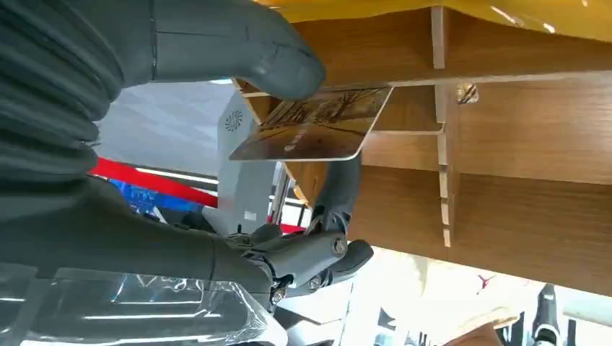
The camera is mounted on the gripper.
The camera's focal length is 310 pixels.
How far is the surface at (234, 207) from the surface at (569, 331)? No need to be exact. The distance is about 5.0 m.
From this vantage point, how far off is the surface at (569, 331)? No need to be exact. It's 3.9 m away.
What's the distance from my viewpoint to the surface at (234, 207)? No need to be exact. About 1.1 m from the camera.
